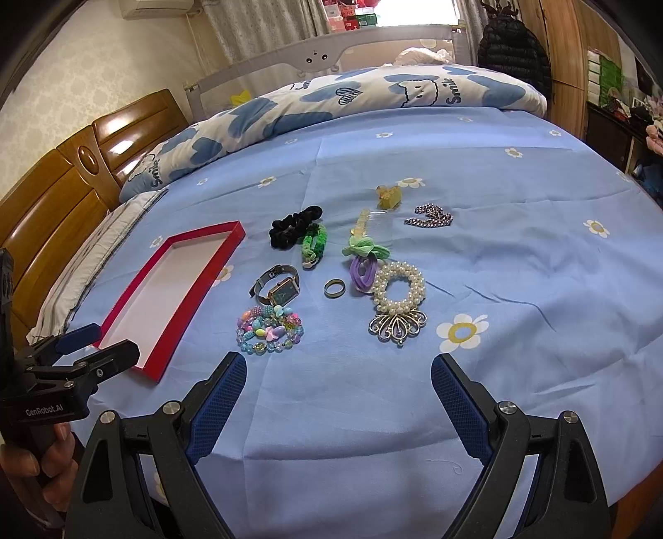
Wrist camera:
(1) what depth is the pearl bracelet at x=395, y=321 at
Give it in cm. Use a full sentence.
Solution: The camera is separated from the pearl bracelet at x=395, y=321 by 22.8 centimetres.
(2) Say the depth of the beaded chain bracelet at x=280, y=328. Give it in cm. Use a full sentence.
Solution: The beaded chain bracelet at x=280, y=328 lies at roughly 25.2 centimetres from the camera.
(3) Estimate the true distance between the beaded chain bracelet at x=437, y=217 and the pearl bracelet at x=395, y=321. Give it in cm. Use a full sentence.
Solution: A string stretched from the beaded chain bracelet at x=437, y=217 to the pearl bracelet at x=395, y=321 would measure 18.6 centimetres.
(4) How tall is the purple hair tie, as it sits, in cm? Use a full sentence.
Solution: The purple hair tie stands 1.6 centimetres high.
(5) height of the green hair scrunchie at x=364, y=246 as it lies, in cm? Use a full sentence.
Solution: As it sits, the green hair scrunchie at x=364, y=246 is 3.1 centimetres tall.
